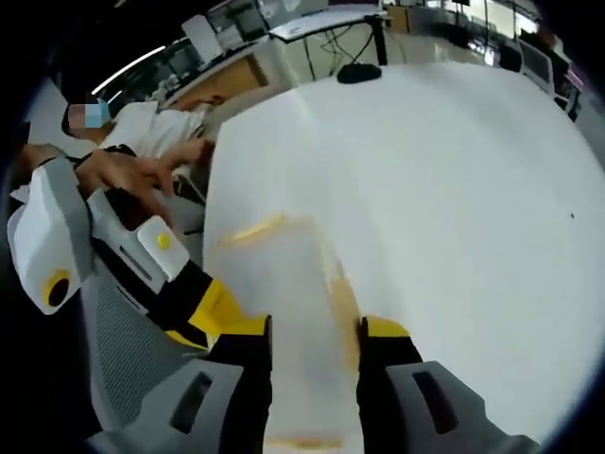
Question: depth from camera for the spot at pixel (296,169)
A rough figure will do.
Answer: approx. 267 millimetres

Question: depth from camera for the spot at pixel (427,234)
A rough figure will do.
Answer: approx. 180 millimetres

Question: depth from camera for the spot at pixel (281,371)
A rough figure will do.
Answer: approx. 168 millimetres

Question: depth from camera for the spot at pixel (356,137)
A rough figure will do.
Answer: approx. 260 millimetres

